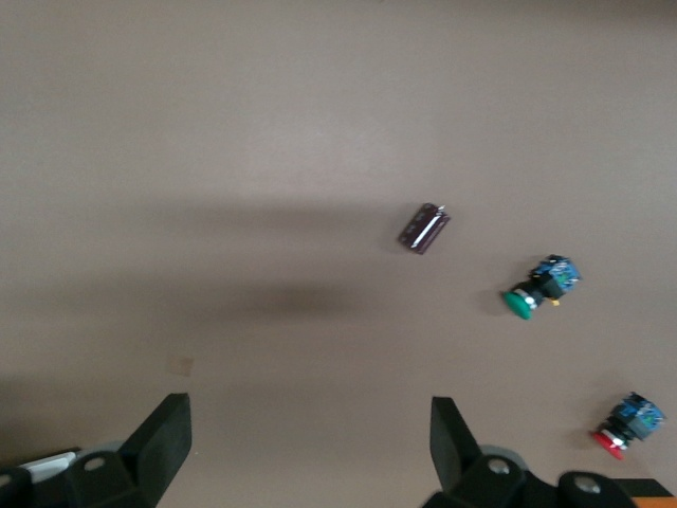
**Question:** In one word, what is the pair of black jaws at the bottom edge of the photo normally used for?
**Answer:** Gripping

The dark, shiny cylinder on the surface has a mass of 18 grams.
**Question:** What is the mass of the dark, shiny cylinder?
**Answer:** The dark, shiny cylinder has a mass of 18 grams.

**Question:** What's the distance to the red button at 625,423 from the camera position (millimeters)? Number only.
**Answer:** 498

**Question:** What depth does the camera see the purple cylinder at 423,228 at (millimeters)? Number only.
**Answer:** 433

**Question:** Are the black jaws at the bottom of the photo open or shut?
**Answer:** The jaws are open.

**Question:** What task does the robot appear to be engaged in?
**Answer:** The robot appears to be preparing to pick up small parts from a flat surface.

